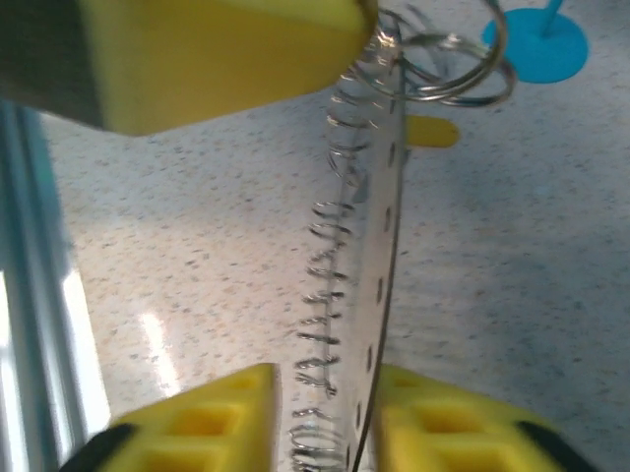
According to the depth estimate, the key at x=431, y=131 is 25.8cm from the camera.
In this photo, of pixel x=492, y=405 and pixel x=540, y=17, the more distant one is pixel x=540, y=17.
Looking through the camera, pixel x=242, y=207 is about 24.8cm away.
